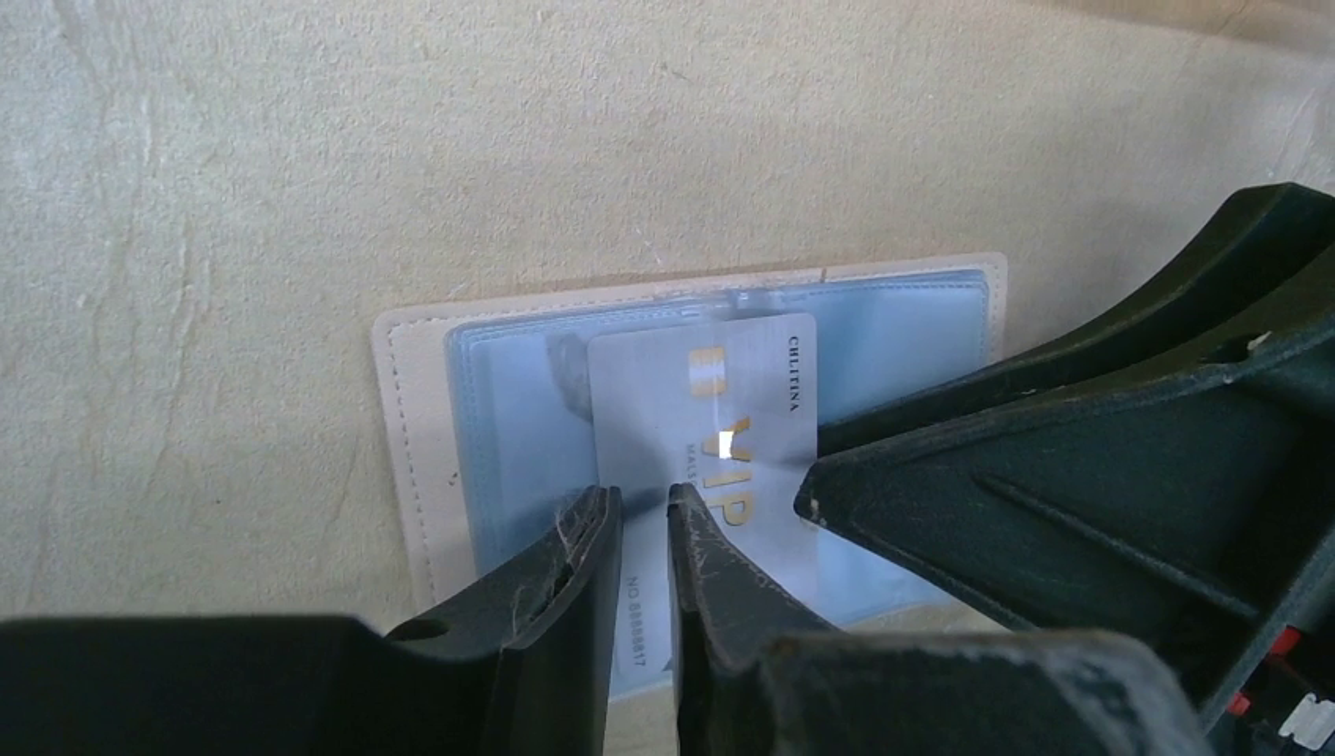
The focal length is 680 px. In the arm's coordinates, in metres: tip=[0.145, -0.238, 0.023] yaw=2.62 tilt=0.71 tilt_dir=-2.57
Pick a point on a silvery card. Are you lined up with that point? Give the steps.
Silvery card: at (704, 424)
Going straight down, the gripper lands at: (629, 485)
Offset right in the image ~ 0.018 m
Offset up in the image ~ 0.013 m
Image right, in the arm's axes = (cos(yaw), sin(yaw)) = (cos(2.62), sin(2.62)) = (-0.867, 0.498)
Image up, in the arm's axes = (-sin(yaw), cos(yaw)) = (-0.498, -0.867)
Move = offset right * image right + offset up * image up = 0.018 * (-0.867, 0.498) + 0.013 * (-0.498, -0.867) = (-0.022, -0.002) m
New position = tip + move = (0.145, -0.238) + (-0.022, -0.002) = (0.123, -0.240) m
Length of the move = sqrt((-0.022)**2 + (-0.002)**2) = 0.022 m
Lined up (within 0.02 m)? 0.022 >= 0.02, so no
